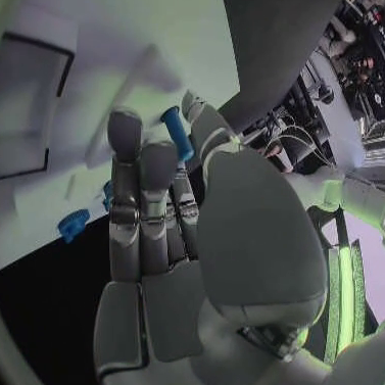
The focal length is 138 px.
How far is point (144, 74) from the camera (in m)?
0.08
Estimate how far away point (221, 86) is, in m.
0.16
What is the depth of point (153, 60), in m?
0.07
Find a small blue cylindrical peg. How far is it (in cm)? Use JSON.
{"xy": [177, 133], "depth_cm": 12.5}
